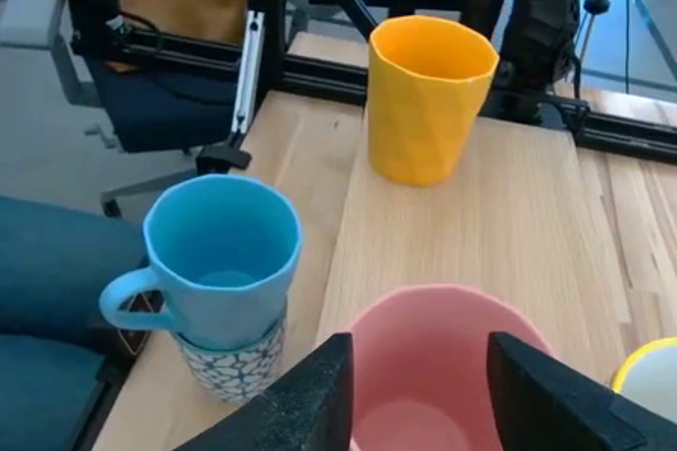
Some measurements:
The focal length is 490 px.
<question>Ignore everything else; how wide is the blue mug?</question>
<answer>8.2 centimetres</answer>
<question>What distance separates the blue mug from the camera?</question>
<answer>32.9 centimetres</answer>
